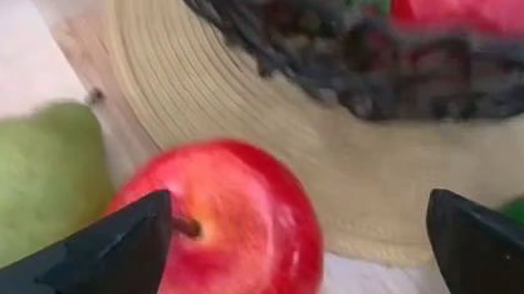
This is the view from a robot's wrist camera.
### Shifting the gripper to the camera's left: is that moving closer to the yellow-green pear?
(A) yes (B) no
A

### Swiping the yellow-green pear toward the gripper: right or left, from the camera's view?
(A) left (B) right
B

